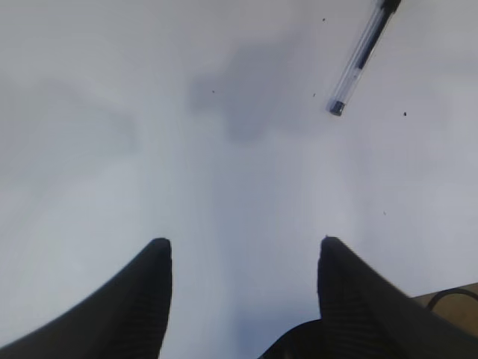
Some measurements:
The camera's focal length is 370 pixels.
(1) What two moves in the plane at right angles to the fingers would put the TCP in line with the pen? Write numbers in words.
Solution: right by ten centimetres, up by eight centimetres
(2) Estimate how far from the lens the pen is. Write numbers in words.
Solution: twenty-seven centimetres
